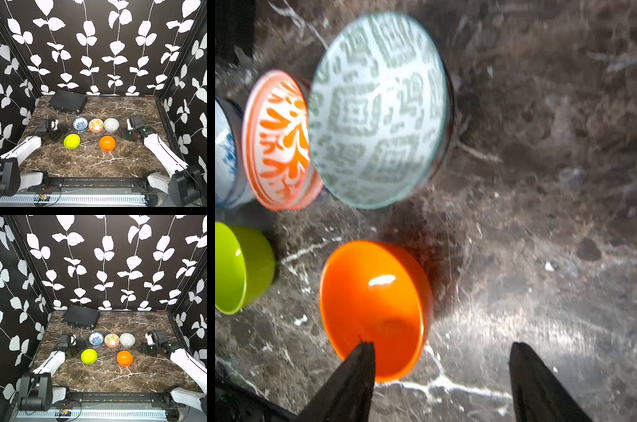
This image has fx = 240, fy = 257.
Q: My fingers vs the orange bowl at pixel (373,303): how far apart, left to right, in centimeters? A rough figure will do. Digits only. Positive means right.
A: -7
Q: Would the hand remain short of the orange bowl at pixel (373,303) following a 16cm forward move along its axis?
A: No
